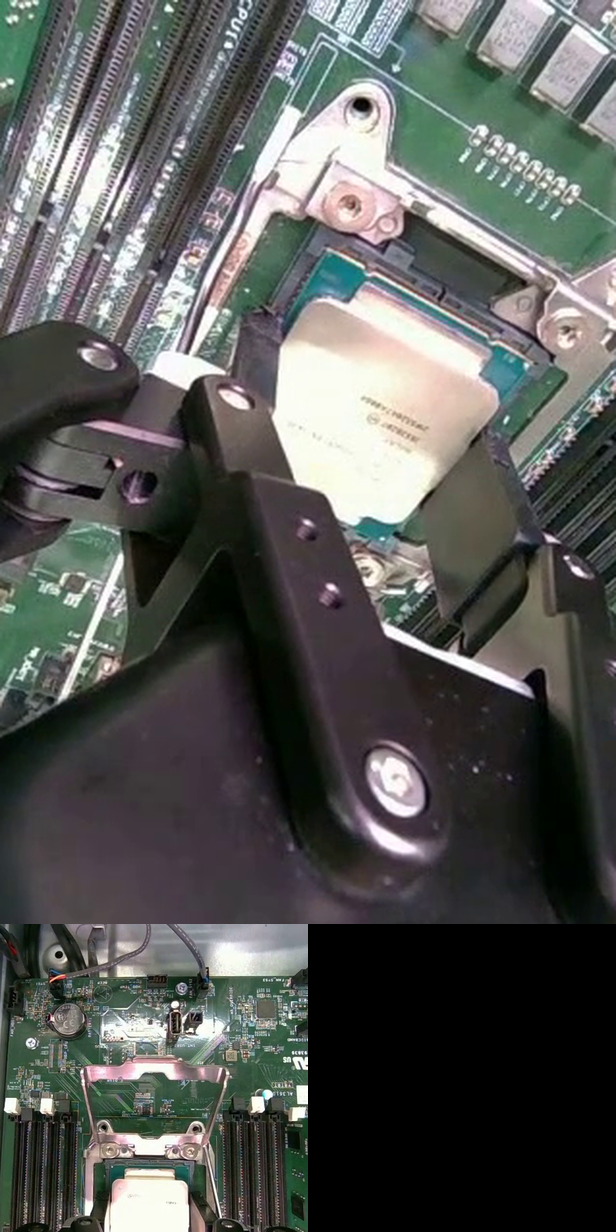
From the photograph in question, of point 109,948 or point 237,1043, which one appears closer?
point 237,1043

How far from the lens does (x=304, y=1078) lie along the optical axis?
17.1 cm

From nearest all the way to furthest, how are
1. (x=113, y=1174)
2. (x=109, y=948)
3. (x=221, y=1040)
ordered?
(x=113, y=1174)
(x=221, y=1040)
(x=109, y=948)

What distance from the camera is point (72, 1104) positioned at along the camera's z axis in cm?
16.2

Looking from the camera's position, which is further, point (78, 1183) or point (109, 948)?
point (109, 948)

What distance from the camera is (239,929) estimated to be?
0.647 feet

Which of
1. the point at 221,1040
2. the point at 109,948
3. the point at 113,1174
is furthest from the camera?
the point at 109,948

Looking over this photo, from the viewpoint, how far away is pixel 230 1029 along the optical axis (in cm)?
17.3

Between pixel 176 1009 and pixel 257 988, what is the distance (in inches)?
2.17

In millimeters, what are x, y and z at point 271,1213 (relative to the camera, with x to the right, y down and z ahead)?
(66, 76, 156)

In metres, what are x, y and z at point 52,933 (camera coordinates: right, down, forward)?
(-0.074, -0.106, 0.193)

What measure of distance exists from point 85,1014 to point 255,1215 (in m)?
0.15

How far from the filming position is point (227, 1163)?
0.524ft

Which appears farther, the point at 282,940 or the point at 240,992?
the point at 282,940

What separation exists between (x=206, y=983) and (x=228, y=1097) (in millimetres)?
68

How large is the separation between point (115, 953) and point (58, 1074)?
9.6 cm

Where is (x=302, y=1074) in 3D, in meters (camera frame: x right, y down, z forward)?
(0.089, -0.002, 0.172)

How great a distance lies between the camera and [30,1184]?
15.2 cm

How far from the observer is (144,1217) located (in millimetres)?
143

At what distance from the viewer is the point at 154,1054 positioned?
16.9 centimetres

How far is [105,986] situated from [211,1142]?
0.384 ft

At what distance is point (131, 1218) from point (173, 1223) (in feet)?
0.07

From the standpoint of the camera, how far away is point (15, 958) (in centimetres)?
15.6
